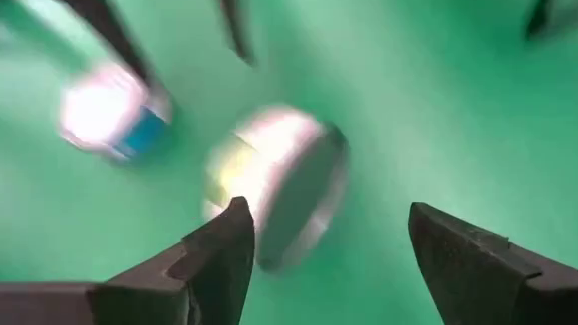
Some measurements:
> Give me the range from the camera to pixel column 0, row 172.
0.319 meters
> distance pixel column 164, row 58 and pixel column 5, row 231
0.203 meters
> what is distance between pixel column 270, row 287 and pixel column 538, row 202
0.159 meters
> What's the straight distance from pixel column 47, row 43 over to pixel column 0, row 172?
0.152 meters
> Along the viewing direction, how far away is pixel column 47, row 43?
0.371 meters
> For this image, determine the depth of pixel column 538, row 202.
0.167 meters
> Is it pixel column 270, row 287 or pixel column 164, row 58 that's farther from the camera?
pixel column 164, row 58
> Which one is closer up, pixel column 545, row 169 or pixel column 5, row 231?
pixel column 545, row 169
